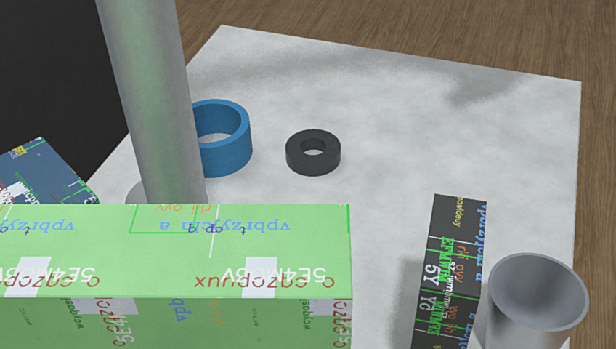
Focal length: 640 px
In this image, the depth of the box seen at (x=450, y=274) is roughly 17.1 inches.
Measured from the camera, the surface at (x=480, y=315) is 24.2 inches away.
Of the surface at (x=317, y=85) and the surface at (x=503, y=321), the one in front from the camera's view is the surface at (x=503, y=321).
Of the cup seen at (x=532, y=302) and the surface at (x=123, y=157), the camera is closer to the cup seen at (x=532, y=302).
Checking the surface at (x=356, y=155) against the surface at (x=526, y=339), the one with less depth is the surface at (x=526, y=339).
